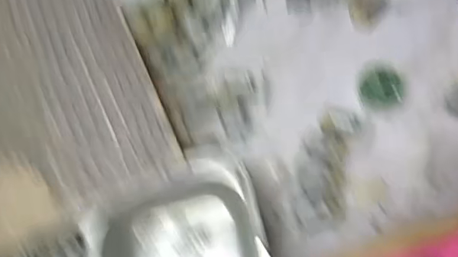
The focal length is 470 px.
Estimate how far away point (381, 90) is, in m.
0.338
